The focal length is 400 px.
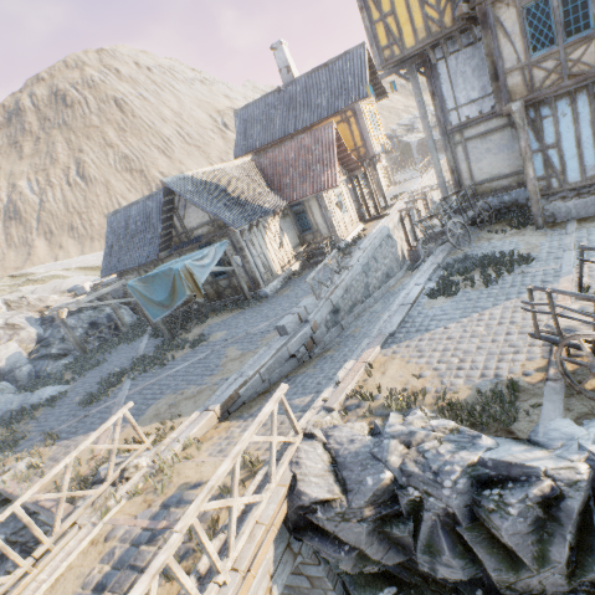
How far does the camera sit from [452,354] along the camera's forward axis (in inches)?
323

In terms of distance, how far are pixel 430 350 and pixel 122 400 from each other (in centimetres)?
1043

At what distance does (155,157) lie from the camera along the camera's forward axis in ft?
268

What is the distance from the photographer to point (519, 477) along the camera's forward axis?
4.86 meters

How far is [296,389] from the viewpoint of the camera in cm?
1071

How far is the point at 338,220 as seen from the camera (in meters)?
22.5

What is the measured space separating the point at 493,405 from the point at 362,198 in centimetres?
2217

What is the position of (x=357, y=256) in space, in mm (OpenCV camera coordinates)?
(2932, -1916, 18956)

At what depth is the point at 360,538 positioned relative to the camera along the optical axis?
19.0 ft

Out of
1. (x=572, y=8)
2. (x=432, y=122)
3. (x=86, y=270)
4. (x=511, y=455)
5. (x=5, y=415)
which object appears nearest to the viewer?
(x=511, y=455)

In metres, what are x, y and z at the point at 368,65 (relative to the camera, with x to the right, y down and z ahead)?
(4.56, -14.46, 25.38)

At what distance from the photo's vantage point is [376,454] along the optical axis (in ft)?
19.7

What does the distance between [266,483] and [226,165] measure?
62.2ft

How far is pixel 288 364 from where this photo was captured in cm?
1242

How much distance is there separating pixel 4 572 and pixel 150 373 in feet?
22.0

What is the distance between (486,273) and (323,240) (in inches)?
459

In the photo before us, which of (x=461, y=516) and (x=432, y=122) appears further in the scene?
(x=432, y=122)

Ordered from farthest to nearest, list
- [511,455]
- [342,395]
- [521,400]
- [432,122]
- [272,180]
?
[432,122]
[272,180]
[342,395]
[521,400]
[511,455]

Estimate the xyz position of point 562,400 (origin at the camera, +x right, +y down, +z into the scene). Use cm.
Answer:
(409, 160, 571)

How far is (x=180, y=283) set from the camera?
16123 mm

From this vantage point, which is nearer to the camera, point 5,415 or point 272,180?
point 5,415

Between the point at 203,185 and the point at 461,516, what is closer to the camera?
the point at 461,516

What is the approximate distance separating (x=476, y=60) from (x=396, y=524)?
610 inches
